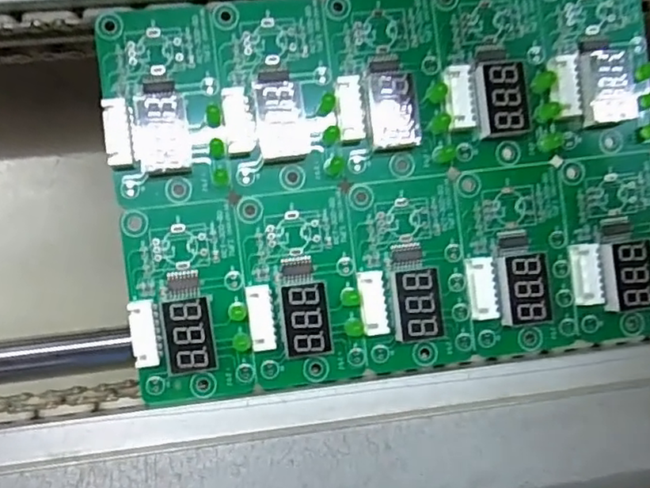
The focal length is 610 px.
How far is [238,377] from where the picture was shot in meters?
0.19

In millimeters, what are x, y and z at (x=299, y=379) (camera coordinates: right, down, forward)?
(-9, 45, 199)

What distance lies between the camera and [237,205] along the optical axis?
0.20 metres

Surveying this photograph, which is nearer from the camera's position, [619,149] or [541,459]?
[541,459]

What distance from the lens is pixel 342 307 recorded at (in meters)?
0.20

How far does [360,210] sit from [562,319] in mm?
79

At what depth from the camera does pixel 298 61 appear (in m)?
0.20

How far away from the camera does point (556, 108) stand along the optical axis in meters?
0.21

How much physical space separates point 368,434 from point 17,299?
191mm

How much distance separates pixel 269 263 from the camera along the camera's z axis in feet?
0.65

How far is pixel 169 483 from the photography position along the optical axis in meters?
0.18

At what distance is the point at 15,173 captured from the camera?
0.29 meters

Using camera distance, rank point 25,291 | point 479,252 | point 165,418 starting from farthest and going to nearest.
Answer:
point 25,291
point 479,252
point 165,418

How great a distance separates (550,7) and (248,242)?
0.13 meters

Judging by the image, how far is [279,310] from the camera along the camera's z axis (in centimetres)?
19.2

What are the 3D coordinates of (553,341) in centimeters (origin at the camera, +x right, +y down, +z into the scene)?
(7.7, 3.4, 21.4)

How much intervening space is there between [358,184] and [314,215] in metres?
0.02

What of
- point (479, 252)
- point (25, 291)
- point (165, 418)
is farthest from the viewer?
point (25, 291)

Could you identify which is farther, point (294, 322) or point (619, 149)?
point (619, 149)

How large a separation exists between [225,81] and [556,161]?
11.4 cm

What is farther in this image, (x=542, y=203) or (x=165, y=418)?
(x=542, y=203)

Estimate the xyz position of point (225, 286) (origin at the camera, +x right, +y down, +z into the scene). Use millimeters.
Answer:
(-32, 14, 195)
